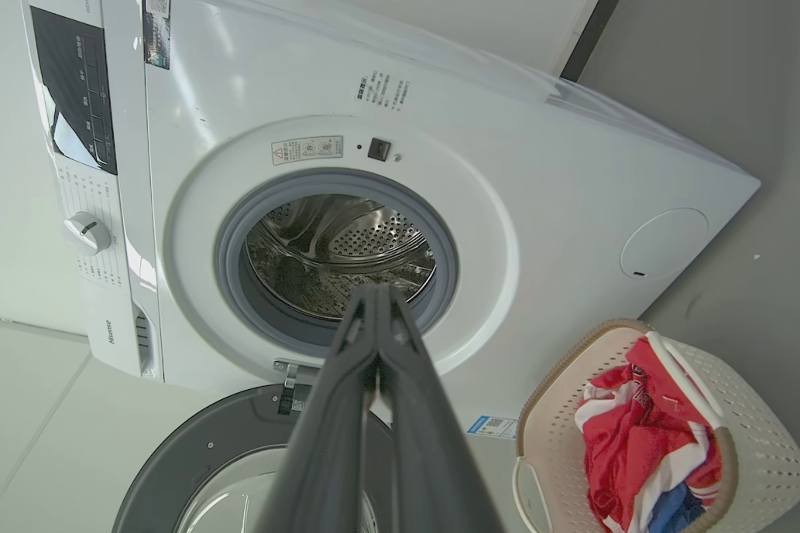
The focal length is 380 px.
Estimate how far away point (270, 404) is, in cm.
61.4
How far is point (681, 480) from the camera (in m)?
0.428
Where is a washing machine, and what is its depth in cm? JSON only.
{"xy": [307, 153], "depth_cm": 42.8}
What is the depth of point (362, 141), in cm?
41.9
